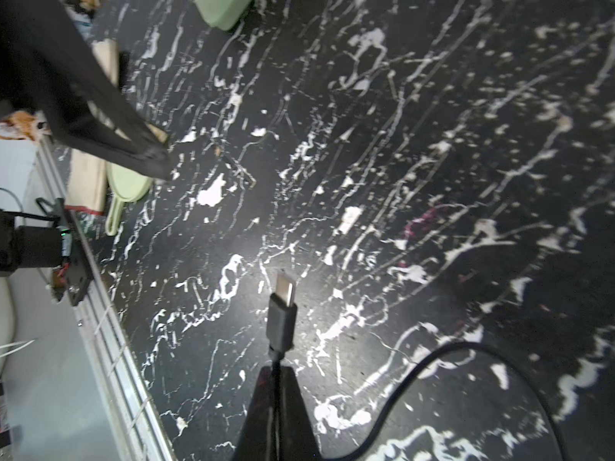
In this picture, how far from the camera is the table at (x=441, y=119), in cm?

16.6 centimetres

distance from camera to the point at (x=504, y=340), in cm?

14.4 centimetres

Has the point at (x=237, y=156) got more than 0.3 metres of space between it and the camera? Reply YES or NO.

NO

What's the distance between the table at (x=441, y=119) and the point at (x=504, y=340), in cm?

11.9 centimetres

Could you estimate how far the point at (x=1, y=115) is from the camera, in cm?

10.3 centimetres

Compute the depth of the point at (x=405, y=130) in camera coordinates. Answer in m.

0.174 metres

